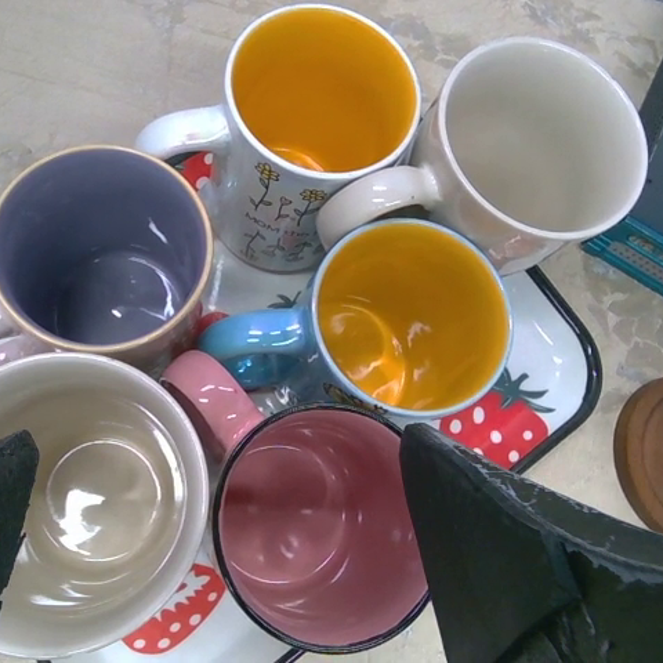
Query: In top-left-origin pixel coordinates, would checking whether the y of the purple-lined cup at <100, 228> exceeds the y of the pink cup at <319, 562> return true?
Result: no
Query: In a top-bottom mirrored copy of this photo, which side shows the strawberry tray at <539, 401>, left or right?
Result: right
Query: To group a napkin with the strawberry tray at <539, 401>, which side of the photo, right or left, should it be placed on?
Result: right
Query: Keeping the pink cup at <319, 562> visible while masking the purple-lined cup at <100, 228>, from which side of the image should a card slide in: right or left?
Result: left
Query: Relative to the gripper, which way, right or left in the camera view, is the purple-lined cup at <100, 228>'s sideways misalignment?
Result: left
